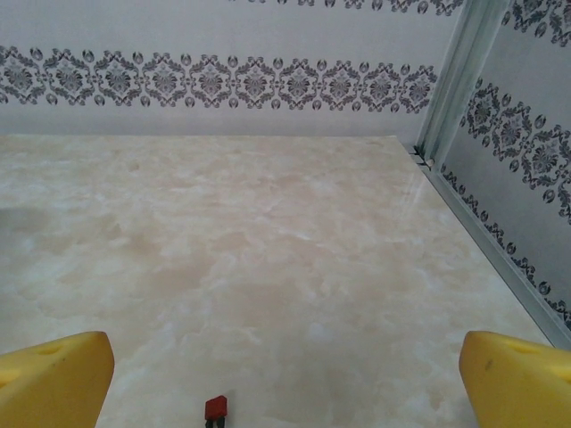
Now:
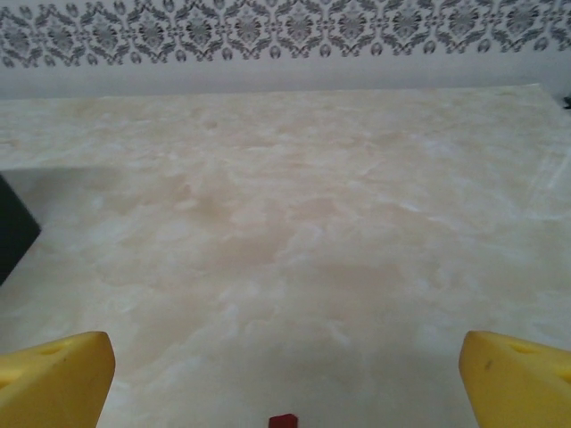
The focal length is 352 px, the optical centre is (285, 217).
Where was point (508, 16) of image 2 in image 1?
[370, 86]
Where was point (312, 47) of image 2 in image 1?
[222, 100]
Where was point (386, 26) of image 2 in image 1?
[282, 87]
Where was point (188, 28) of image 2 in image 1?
[108, 77]
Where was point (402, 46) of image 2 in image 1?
[296, 103]
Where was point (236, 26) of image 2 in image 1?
[154, 78]
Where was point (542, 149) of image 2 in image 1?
[395, 188]
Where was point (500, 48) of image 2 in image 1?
[368, 108]
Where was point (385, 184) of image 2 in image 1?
[285, 218]
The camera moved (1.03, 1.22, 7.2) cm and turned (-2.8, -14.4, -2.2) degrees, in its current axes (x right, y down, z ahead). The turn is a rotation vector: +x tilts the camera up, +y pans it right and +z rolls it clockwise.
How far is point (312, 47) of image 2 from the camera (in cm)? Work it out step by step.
Same point in image 1: (222, 100)
Lens distortion: small
Without the rotation = (222, 100) rotated by (2.8, 14.4, 2.2) degrees = (316, 81)
Parallax in y = 81 − 47 = 34 px
Pixels from centre = 81 − 217 = -136 px
Depth = (focal length × move down − pixels from centre × move ahead) / parallax = (352 × 1.22 − (-136) × 7.2) / 34 = (429.44 − (-979.2)) / 34 = 1408.64 / 34 = 41.4 cm
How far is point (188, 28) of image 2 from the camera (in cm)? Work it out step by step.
Same point in image 1: (108, 77)
Lens distortion: small
Without the rotation = (108, 77) rotated by (2.8, 14.4, 2.2) degrees = (211, 65)
Parallax in y = 65 − 28 = 37 px
Pixels from centre = 65 − 217 = -152 px
Depth = (focal length × move down − pixels from centre × move ahead) / parallax = (352 × 1.22 − (-152) × 7.2) / 37 = (429.44 − (-1094.4)) / 37 = 1523.84 / 37 = 41.2 cm
